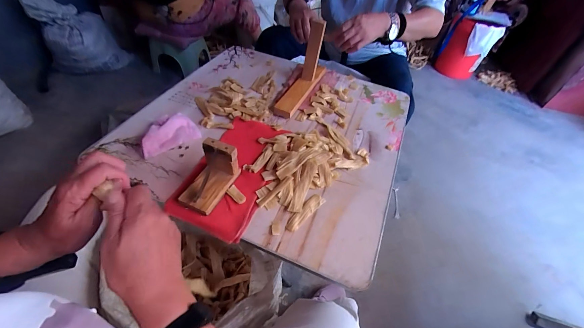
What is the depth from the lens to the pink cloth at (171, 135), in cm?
57.3
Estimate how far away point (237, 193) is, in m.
0.485
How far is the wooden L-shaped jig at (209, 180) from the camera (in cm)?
46.5
